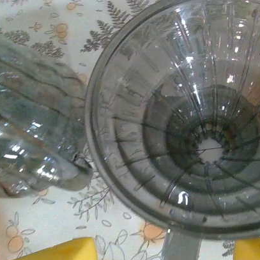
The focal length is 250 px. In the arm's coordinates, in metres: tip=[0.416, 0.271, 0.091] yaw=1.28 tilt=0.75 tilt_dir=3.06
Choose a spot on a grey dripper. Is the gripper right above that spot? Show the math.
Grey dripper: at (223, 122)
Where the gripper would land: (165, 248)
Error right in the picture ≈ 0.029 m
Error up in the picture ≈ 0.069 m
Picture right, in the arm's axes = (cos(yaw), sin(yaw)) = (cos(1.28), sin(1.28)) = (0.287, 0.958)
Picture up, in the arm's axes = (-sin(yaw), cos(yaw)) = (-0.958, 0.287)
Move = error right × picture right + error up × picture up = 0.029 × (0.287, 0.958) + 0.069 × (-0.958, 0.287) = (-0.058, 0.048) m
Goal = tip + move = (0.416, 0.271) + (-0.058, 0.048) = (0.358, 0.319) m
Distance to move = √((-0.058)² + 0.048²) = 0.075 m
Lined up (within 0.02 m)? 0.075 ≥ 0.02, so no
